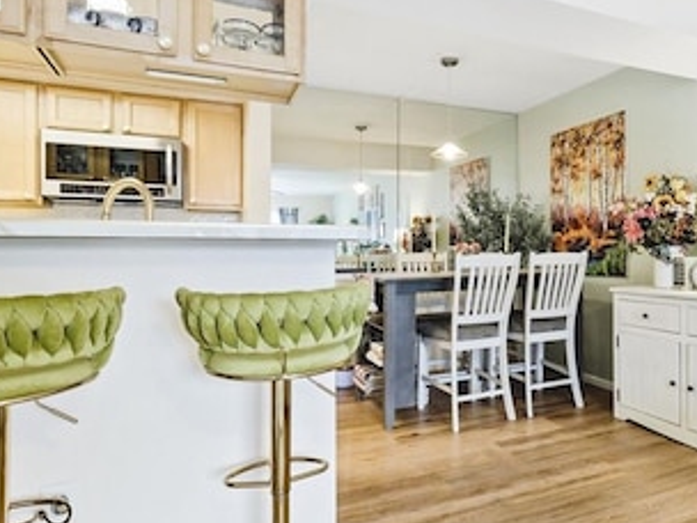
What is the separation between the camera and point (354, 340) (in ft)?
5.02

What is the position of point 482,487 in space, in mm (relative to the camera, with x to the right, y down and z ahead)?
(619, 1023, 2290)

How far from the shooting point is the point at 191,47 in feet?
7.32

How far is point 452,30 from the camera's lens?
3.56m

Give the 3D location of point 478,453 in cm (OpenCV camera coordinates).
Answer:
(71, 102, 271)

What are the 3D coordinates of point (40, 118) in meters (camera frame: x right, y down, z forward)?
(-1.66, -0.81, 3.65)

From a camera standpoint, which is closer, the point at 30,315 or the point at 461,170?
the point at 30,315

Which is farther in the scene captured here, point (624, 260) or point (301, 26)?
point (624, 260)

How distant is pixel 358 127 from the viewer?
582 centimetres

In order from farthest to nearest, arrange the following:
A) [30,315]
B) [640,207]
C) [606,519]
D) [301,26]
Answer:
[640,207] → [301,26] → [606,519] → [30,315]

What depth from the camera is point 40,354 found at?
4.12 feet

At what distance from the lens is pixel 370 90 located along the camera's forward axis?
5065mm

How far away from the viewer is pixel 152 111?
385cm

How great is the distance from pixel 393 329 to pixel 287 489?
188cm

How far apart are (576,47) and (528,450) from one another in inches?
87.5

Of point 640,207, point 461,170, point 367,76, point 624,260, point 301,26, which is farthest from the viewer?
point 461,170

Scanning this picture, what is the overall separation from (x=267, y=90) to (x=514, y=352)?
278 centimetres

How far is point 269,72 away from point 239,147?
1721mm

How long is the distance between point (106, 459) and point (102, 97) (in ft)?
8.89

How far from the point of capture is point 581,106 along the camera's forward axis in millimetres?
4289

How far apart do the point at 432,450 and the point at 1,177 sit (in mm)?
2850

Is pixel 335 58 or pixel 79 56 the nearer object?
pixel 79 56

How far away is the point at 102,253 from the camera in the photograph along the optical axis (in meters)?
1.71
